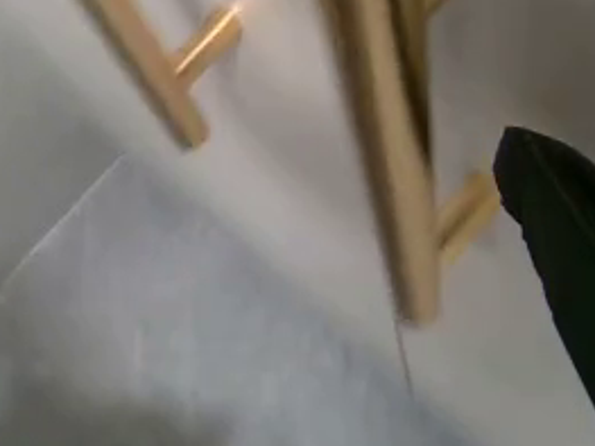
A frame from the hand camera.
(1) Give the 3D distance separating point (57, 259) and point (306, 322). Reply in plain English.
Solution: The distance from point (57, 259) to point (306, 322) is 0.305 metres.
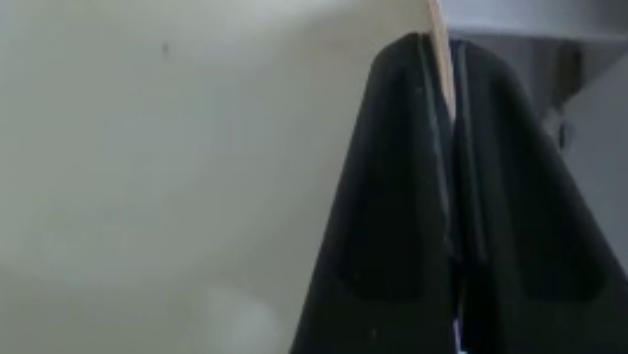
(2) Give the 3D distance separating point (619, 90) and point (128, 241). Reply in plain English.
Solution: The distance from point (619, 90) to point (128, 241) is 0.433 metres.
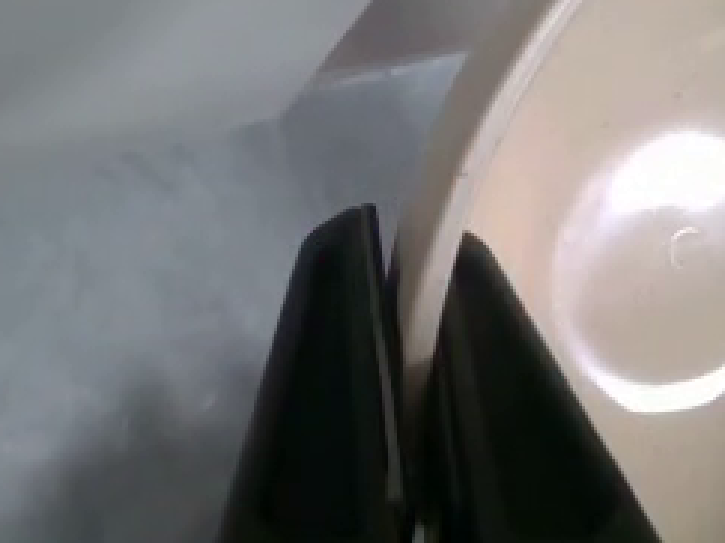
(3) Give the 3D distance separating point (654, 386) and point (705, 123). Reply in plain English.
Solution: The distance from point (654, 386) to point (705, 123) is 0.046 metres.
